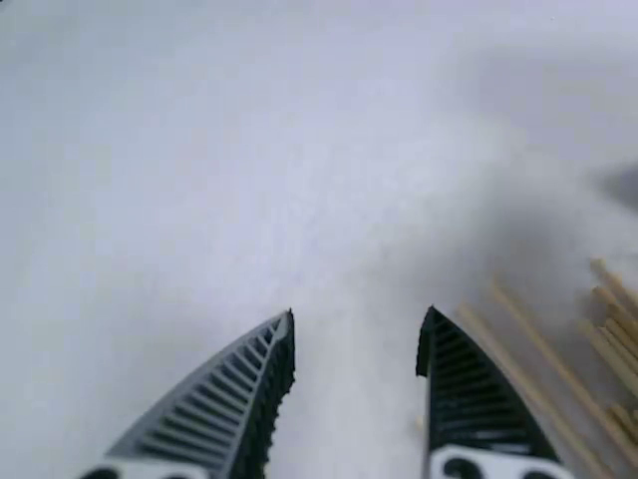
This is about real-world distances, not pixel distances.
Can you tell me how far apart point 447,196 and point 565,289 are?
0.241 ft

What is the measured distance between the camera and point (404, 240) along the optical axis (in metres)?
0.231

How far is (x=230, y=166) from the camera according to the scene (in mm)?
282

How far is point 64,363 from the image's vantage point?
0.739ft

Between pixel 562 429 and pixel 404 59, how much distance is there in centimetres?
24.2

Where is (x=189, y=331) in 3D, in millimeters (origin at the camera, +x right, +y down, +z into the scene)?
(-64, 45, 223)

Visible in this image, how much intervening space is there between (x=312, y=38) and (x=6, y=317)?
273mm

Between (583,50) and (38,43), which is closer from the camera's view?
(583,50)

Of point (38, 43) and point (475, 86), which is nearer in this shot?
point (475, 86)

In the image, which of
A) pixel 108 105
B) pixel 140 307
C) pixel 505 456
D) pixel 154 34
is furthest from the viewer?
pixel 154 34

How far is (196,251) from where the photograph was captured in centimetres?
24.9

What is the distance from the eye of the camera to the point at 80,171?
30.3 centimetres

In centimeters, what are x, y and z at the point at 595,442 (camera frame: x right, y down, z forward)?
(10.4, 7.6, 16.9)

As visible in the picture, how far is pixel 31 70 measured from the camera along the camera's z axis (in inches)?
15.20

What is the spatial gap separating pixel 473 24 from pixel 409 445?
28.2 cm

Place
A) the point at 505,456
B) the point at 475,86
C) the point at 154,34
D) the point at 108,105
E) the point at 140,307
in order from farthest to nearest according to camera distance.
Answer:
the point at 154,34 > the point at 108,105 > the point at 475,86 > the point at 140,307 > the point at 505,456

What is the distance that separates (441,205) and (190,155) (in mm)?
162

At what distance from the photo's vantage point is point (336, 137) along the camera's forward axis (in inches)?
11.02

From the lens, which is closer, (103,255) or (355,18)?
(103,255)

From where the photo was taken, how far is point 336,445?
0.184 metres

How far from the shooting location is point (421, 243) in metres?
0.228

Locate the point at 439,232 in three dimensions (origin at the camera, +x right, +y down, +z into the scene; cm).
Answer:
(6.1, -0.4, 23.1)

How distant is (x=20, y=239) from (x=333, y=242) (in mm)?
195
